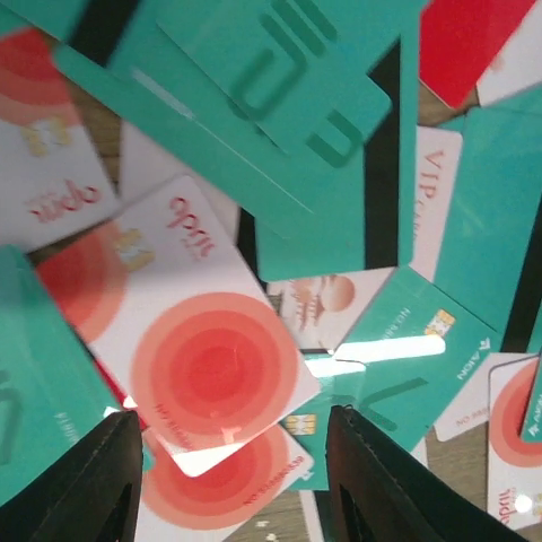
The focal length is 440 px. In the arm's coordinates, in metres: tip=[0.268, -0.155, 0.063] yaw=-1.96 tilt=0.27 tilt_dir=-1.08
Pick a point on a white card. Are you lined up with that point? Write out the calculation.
White card: pixel (535, 55)
Where the gripper would land: (207, 348)
Offset right in the image ≈ 0.110 m
Offset up in the image ≈ 0.092 m
Image right, in the arm's axes = (cos(yaw), sin(yaw)) = (cos(-1.96), sin(-1.96)) = (-0.379, -0.925)
Image up, in the arm's axes = (-sin(yaw), cos(yaw)) = (0.925, -0.379)
Move = offset right × image right + offset up × image up = 0.110 × (-0.379, -0.925) + 0.092 × (0.925, -0.379) = (0.043, -0.137) m
Target = tip + move = (0.268, -0.155) + (0.043, -0.137) = (0.311, -0.292) m
Distance to move = √(0.043² + (-0.137)²) = 0.144 m
Lined up (within 0.02 m)? 0.144 ≥ 0.02, so no
